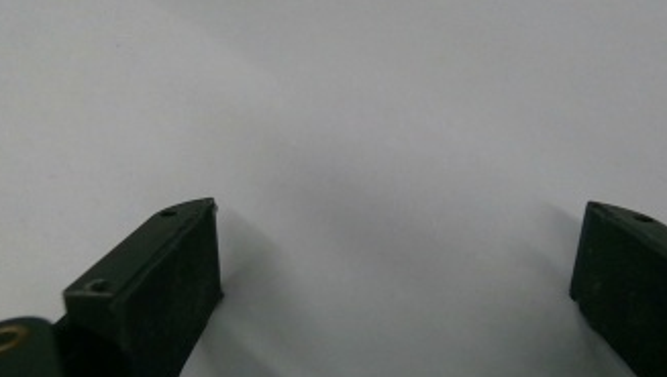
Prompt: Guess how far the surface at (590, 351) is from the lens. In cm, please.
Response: 9.4

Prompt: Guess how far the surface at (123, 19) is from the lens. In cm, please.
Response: 14.8

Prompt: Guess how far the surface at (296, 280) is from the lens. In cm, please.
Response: 10.4

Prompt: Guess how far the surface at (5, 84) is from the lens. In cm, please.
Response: 13.6

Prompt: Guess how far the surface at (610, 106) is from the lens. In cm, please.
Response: 12.5

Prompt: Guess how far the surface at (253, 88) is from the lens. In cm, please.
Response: 13.1

